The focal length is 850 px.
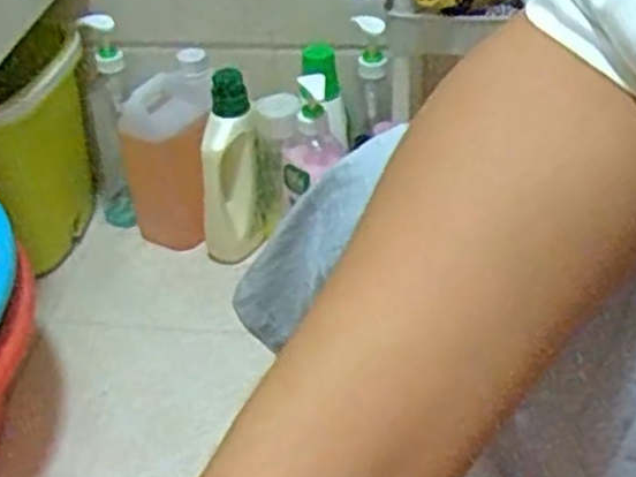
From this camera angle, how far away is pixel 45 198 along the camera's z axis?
41.96 inches

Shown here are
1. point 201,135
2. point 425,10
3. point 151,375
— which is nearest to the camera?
point 425,10

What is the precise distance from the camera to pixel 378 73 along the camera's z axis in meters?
1.022

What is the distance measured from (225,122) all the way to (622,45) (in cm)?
75.5

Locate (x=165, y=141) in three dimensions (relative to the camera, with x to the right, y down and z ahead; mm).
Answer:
(-185, -118, 1029)

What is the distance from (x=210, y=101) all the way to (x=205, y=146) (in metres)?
0.082

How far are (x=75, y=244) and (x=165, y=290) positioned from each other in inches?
6.24

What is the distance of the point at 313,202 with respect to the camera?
404 mm

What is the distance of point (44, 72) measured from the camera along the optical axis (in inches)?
37.19

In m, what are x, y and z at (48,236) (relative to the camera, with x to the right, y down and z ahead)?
(-0.351, -0.002, 1.099)

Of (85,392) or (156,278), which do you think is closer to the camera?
(85,392)

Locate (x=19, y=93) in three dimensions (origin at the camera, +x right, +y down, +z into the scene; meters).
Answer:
(-0.322, -0.156, 0.911)

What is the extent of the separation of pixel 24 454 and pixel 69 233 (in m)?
0.364

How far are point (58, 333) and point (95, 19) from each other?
0.392 meters

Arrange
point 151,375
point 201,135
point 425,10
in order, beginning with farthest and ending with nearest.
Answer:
point 201,135 → point 151,375 → point 425,10

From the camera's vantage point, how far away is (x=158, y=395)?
3.049ft

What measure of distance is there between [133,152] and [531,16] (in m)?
0.762

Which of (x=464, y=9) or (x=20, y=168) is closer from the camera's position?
(x=464, y=9)

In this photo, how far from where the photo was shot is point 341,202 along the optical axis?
1.252 feet

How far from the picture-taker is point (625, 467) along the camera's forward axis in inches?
13.67

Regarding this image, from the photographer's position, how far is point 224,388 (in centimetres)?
93.7

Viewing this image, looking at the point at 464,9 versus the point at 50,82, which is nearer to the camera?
the point at 464,9

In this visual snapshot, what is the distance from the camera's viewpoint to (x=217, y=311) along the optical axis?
1.041 metres
